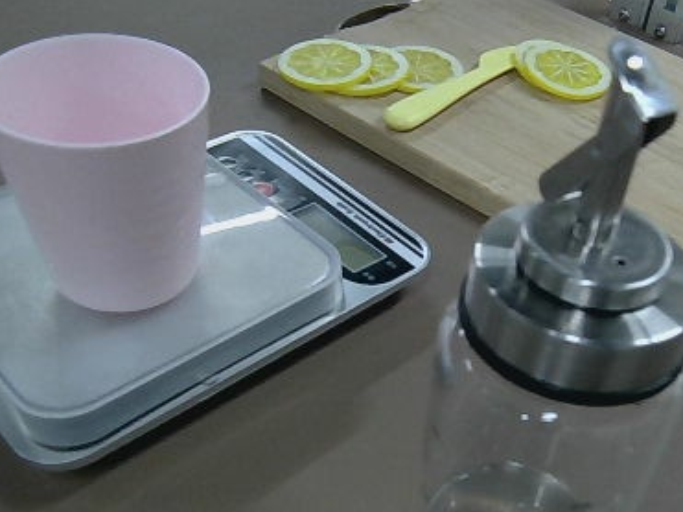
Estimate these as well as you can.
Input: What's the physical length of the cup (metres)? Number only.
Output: 0.101
